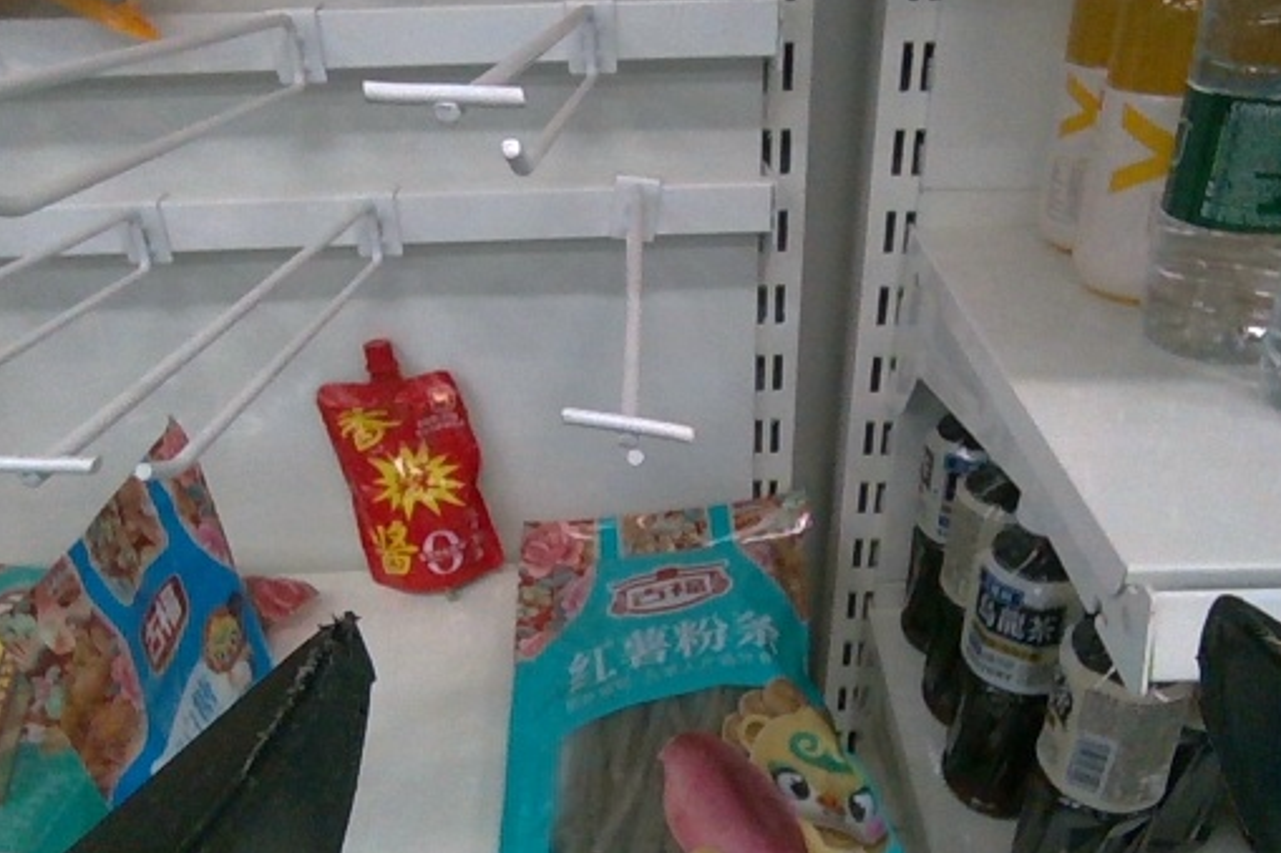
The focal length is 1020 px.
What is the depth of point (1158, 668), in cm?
31.3
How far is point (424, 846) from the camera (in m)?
0.51
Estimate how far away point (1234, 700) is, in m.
0.10
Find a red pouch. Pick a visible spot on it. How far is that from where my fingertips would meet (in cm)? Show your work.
Where the fingertips would meet: pixel (775, 667), depth ≈ 10.0 cm
Red pouch: pixel (398, 431), depth ≈ 65.2 cm
Ahead = object depth - fingertip depth = 65.2 - 10.0 = 55.2 cm
Right of the fingertips ≈ -19.4 cm
Down from the fingertips ≈ -2.8 cm
Total distance = √(ahead² + right² + down²) = √(55.2² + (-19.4)² + (-2.8)²) = 58.6 cm
